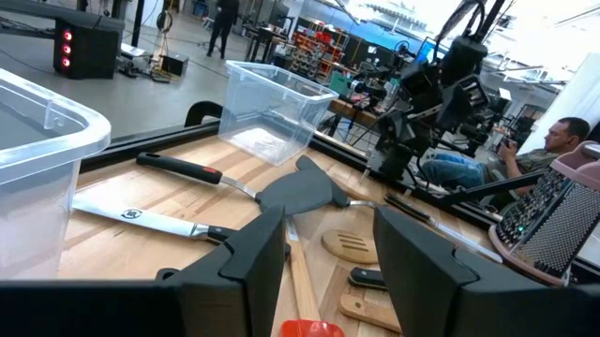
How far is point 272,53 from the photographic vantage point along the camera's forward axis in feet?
13.72

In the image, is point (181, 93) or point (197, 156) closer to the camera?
point (197, 156)

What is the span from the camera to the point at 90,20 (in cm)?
296.8

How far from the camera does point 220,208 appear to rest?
15.63 inches

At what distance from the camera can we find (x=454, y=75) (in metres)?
0.55

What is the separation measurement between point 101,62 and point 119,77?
246 millimetres

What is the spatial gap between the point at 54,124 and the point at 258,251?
18.8cm

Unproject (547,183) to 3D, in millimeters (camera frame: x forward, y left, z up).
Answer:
(597, -489, -23)

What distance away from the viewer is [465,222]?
0.73 metres

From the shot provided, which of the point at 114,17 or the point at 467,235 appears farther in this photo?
the point at 114,17

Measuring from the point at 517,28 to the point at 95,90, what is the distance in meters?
5.40

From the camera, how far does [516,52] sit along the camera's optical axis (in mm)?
4358

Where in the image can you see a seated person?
(528, 157)

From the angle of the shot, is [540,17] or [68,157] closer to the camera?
[68,157]

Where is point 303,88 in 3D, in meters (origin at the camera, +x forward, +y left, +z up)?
(0.724, -0.003, 0.198)

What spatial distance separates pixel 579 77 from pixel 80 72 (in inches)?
216.61

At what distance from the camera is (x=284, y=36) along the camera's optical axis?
13.514ft

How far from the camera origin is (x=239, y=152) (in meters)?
0.60
